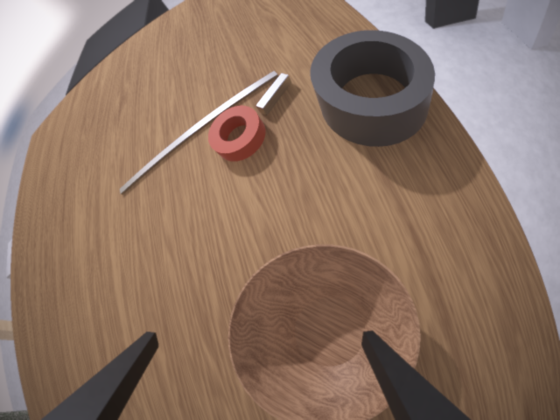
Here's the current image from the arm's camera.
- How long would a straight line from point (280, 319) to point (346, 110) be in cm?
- 17 cm
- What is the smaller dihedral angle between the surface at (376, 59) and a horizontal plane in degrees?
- 90 degrees
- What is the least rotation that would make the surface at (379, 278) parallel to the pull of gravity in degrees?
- 31 degrees
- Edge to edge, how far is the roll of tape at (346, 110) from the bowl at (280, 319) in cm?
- 10 cm
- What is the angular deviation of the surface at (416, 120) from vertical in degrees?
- 0 degrees
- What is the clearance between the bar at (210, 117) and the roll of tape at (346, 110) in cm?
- 6 cm
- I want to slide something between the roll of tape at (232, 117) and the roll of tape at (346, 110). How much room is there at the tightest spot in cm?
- 6 cm
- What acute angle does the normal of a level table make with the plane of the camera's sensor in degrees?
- 65 degrees
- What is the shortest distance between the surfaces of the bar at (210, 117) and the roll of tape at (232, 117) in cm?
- 2 cm
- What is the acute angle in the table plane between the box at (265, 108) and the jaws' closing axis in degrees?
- 54 degrees
